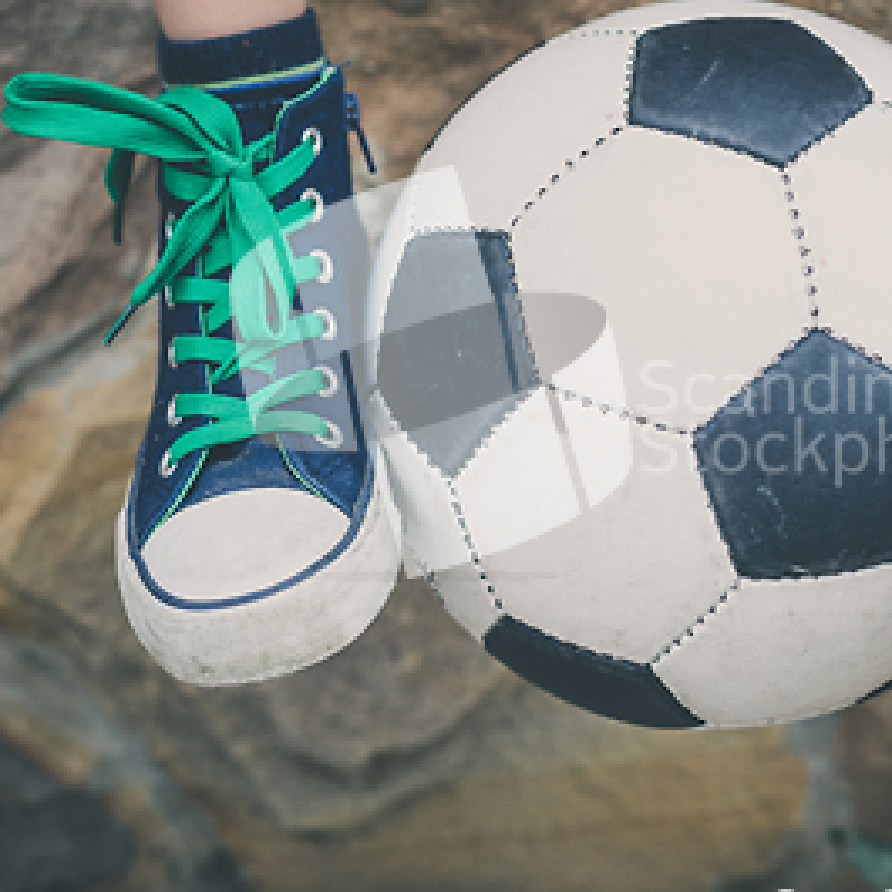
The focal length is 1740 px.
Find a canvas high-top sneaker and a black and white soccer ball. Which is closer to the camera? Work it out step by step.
Canvas high-top sneaker: pixel (240, 375), depth: about 55.5 cm
Black and white soccer ball: pixel (711, 365), depth: about 50.2 cm
Comparison: 50.2 < 55.5
Closer: black and white soccer ball
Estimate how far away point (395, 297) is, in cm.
54.0
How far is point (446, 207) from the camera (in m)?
0.54
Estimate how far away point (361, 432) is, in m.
0.55
